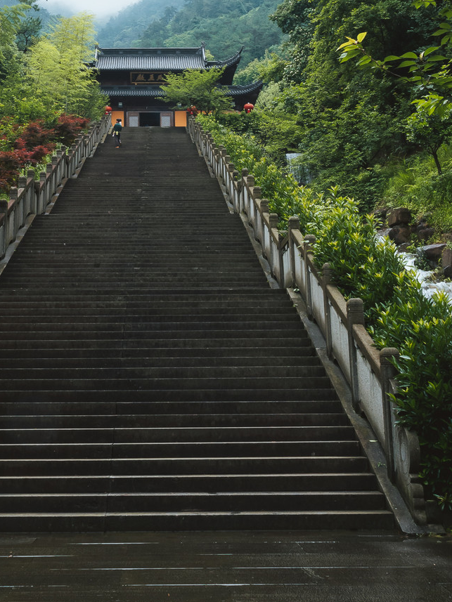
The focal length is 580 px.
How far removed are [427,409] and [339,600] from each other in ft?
6.62

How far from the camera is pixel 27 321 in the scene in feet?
27.5

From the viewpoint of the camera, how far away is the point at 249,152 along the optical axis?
64.8 feet

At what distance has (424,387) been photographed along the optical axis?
17.2 feet

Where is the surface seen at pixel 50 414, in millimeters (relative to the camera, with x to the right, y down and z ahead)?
(-1885, 1197, 6309)

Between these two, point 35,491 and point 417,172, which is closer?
point 35,491

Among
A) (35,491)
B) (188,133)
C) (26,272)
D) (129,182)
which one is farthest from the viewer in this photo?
(188,133)

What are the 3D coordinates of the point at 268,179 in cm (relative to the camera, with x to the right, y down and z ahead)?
(108, -316, 1485)

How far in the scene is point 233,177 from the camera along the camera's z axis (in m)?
15.4

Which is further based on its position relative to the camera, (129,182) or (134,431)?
(129,182)

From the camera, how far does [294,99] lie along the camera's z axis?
22735mm

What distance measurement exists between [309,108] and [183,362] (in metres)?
15.3

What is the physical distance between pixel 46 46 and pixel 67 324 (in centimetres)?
2313

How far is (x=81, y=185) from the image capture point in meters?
17.7

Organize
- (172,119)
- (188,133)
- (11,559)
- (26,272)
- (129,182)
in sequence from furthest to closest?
(172,119) > (188,133) > (129,182) > (26,272) > (11,559)

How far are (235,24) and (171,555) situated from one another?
75635 millimetres

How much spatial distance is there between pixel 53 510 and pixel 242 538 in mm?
1634

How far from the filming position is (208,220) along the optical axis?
14.1 metres

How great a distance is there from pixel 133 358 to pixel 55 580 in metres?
3.60

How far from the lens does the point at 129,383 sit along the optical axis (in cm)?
686

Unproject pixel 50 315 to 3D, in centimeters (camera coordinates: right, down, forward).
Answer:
(-260, 20, 852)

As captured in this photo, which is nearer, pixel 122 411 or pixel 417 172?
pixel 122 411

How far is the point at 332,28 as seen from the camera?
1756cm
